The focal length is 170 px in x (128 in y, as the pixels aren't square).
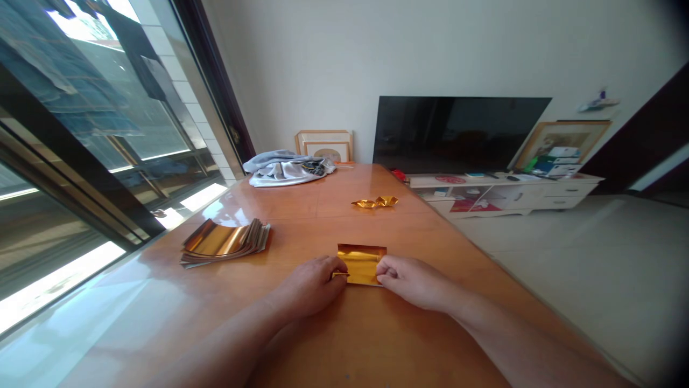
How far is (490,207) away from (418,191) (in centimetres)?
84.5

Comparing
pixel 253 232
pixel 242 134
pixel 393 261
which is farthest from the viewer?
pixel 242 134

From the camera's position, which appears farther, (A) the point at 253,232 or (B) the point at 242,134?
(B) the point at 242,134

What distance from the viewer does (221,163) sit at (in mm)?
1383

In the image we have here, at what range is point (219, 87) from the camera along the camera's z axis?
1001 millimetres

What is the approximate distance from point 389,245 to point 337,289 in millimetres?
199

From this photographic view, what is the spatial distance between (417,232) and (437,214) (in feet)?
0.465

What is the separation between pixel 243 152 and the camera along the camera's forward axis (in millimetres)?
1264

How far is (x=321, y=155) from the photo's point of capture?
1501 millimetres

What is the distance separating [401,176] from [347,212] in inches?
39.46

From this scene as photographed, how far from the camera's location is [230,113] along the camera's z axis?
1096 mm

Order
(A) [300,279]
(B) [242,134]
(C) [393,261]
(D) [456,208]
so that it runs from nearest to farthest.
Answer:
1. (A) [300,279]
2. (C) [393,261]
3. (B) [242,134]
4. (D) [456,208]

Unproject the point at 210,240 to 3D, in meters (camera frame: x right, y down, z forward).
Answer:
(-0.298, 0.120, 0.376)

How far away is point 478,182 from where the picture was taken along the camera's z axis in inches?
58.26

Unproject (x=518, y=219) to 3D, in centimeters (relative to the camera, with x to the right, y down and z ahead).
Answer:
(189.7, 29.7, 189.7)

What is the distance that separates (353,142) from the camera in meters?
1.477

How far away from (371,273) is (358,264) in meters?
0.036

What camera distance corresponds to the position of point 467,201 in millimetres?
1962

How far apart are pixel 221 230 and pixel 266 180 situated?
1.571 feet

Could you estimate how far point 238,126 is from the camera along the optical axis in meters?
1.149

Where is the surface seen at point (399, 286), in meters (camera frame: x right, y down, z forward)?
(0.079, 0.172, 0.254)
